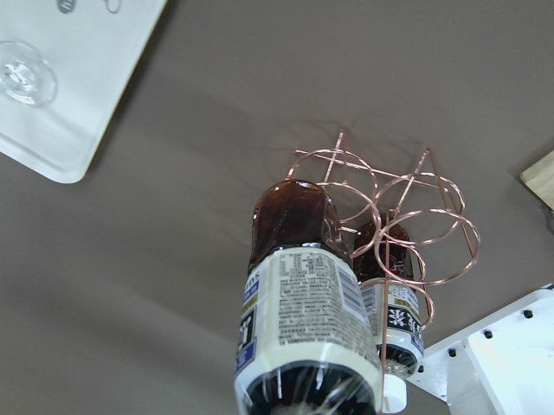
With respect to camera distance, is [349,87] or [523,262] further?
[523,262]

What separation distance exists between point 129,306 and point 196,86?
382 mm

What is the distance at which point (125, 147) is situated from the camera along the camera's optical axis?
0.45 m

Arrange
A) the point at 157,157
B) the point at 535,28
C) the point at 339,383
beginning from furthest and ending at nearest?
the point at 157,157 → the point at 535,28 → the point at 339,383

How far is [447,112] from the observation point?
1.277 feet

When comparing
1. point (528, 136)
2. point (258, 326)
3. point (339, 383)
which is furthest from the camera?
point (528, 136)

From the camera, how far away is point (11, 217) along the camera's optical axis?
0.53m

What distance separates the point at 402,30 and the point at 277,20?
110mm

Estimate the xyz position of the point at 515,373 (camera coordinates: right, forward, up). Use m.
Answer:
(0.324, 0.544, -0.228)

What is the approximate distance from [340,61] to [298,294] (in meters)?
0.26

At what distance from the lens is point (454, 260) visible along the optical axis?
0.50 m

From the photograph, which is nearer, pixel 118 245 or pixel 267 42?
pixel 267 42

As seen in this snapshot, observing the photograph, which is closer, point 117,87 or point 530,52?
point 530,52

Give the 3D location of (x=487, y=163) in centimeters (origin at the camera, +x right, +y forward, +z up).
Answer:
(21.8, 41.7, 4.4)

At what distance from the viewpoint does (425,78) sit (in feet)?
1.22

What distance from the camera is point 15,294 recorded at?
2.078 ft

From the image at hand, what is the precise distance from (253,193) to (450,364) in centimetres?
40.3

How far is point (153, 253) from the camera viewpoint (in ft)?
1.79

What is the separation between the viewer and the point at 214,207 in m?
0.49

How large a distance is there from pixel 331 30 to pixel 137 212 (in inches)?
12.42

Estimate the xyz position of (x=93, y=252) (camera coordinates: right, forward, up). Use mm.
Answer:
(-256, 556, -64)

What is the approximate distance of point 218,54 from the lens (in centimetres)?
37.8

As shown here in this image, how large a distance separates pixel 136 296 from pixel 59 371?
0.32 m
